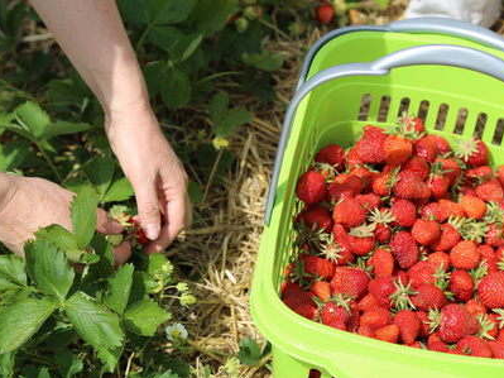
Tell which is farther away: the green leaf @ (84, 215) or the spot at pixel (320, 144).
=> The spot at pixel (320, 144)
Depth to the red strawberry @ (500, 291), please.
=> ~91.1 centimeters
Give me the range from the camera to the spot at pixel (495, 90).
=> ~99.7 centimeters
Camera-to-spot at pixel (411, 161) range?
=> ~97.3 centimeters
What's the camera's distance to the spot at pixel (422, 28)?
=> ~98.8 centimeters
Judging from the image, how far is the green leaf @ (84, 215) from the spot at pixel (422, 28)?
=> ~41.4 centimeters
